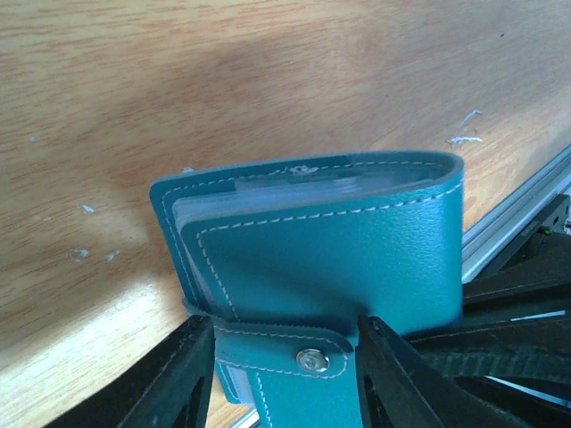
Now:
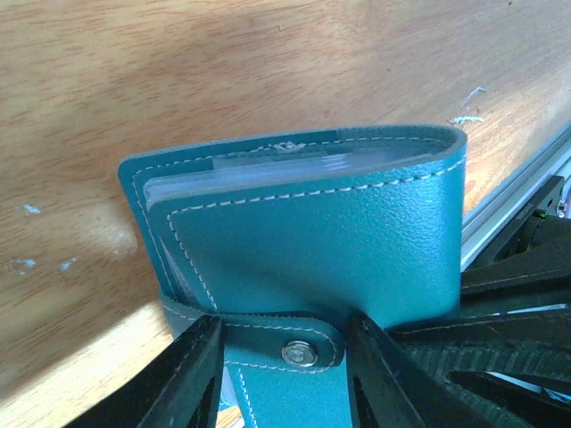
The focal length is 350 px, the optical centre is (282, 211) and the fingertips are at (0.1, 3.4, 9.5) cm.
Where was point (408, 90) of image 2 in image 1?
[406, 113]
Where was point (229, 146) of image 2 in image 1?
[249, 169]
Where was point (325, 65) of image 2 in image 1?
[329, 92]
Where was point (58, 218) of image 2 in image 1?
[108, 217]
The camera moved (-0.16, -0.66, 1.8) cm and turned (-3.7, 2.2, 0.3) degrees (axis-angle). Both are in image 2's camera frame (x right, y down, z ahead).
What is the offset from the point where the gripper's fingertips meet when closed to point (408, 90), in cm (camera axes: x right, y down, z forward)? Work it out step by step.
Same point in image 1: (406, 113)
Lens distortion: small
With the camera's turn undone = (406, 113) rotated by (3.7, -2.2, -0.3) degrees = (393, 89)
Shift in x = 393 - 408 = -15 px
Pixels from centre = 393 - 282 = 111 px
Depth = (focal length · move right - pixels from centre · move ahead) / shift = (350 · (-0.16) - 111 · 1.8) / (-15) = (-56 - 199.8) / (-15) = -255.8 / (-15) = 17.1 cm
Right of the camera = (x - centre x) · depth / focal length = (408 - 282) · 17.1 / 350 = 6.2 cm
Down from the camera = (y - centre y) · depth / focal length = (90 - 211) · 17.1 / 350 = -5.9 cm
Offset = (right, down, depth) - fingertips = (6.2, -5.9, 17.1) - (0.1, 3.4, 9.5) = (6.1, -9.3, 7.6) cm
Between the fingers? no
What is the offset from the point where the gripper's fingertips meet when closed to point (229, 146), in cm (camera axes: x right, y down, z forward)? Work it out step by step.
Same point in image 1: (249, 169)
Lens distortion: small
With the camera's turn undone = (249, 169) rotated by (3.7, -2.2, -0.3) degrees = (235, 146)
Shift in x = 235 - 229 = 6 px, too small to triangulate
Estimated depth ≈ 8.6 cm
Right of the camera = (x - centre x) · depth / focal length = (229 - 282) · 8.6 / 350 = -1.3 cm
Down from the camera = (y - centre y) · depth / focal length = (146 - 211) · 8.6 / 350 = -1.6 cm
Offset = (right, down, depth) - fingertips = (-1.3, -1.6, 8.6) - (0.1, 3.4, 9.5) = (-1.4, -5.0, -0.9) cm
Between the fingers? no
